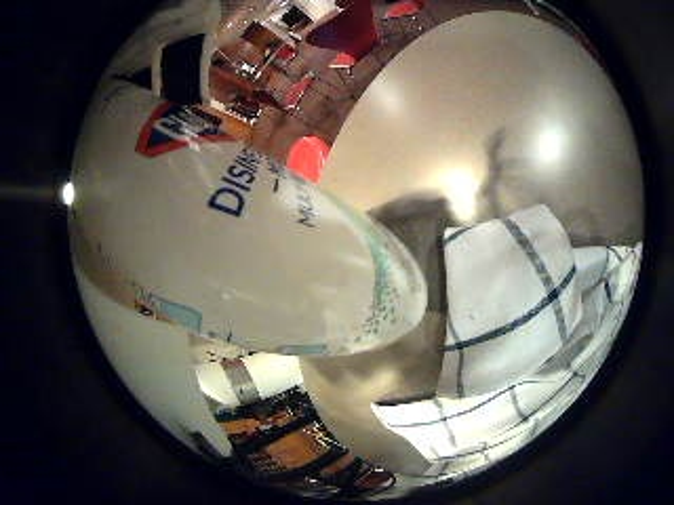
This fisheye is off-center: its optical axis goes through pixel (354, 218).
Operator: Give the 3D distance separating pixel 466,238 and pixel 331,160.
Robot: Around 164 millimeters.
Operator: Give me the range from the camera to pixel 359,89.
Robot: Around 1410 millimeters.
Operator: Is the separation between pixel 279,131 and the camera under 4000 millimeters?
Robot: Yes.
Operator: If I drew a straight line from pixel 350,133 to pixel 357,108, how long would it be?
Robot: Around 40 millimeters.
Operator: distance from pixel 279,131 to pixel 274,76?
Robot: Around 2296 millimeters.
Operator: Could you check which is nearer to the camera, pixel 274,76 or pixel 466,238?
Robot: Pixel 466,238.
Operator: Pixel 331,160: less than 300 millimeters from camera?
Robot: Yes.
